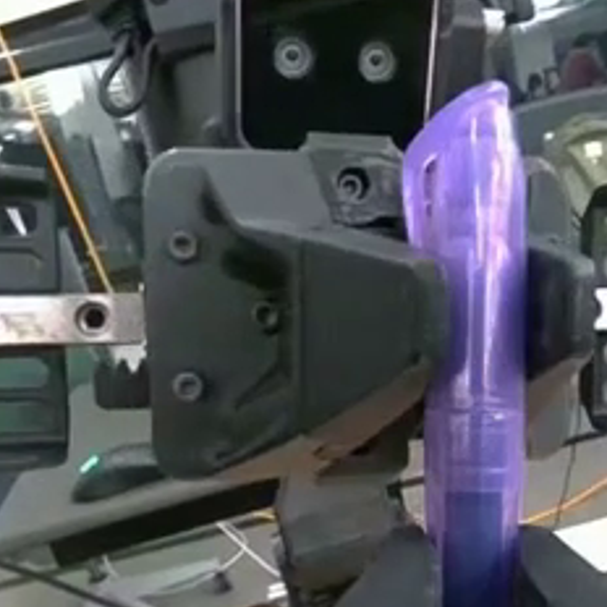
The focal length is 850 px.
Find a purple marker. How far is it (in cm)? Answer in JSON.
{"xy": [461, 338], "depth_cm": 9.4}
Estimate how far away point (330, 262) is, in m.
0.109
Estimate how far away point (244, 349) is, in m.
0.148
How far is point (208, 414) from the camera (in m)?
0.148
